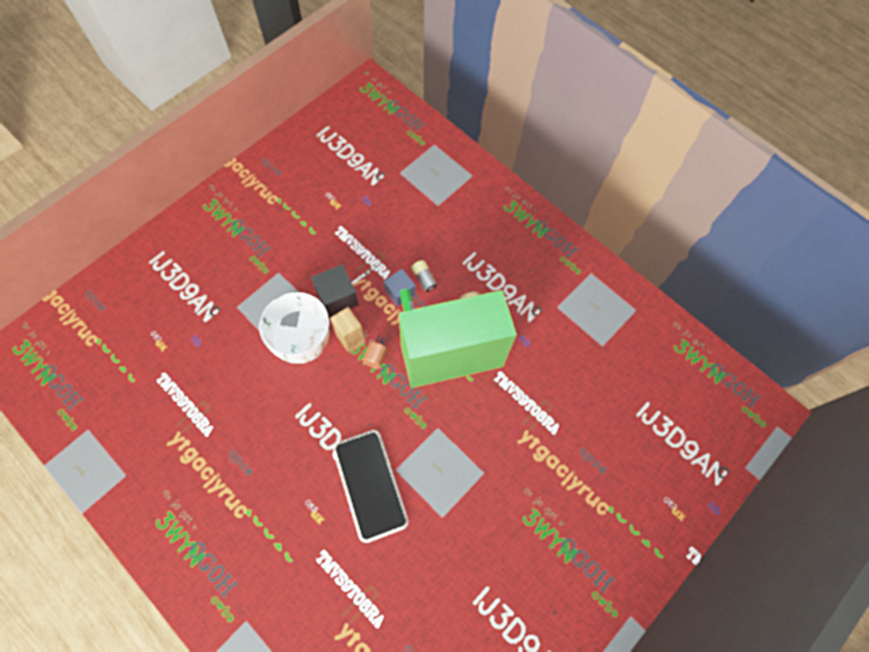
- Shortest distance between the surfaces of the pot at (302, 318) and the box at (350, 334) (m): 0.007
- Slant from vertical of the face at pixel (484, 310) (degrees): 90
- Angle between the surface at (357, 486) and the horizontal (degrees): 0
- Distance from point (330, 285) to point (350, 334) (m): 0.098
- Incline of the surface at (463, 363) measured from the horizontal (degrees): 90
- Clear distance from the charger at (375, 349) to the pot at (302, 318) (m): 0.067
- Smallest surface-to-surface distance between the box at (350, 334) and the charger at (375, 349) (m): 0.013
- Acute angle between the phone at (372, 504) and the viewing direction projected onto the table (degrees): 23
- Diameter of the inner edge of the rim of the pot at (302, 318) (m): 0.105
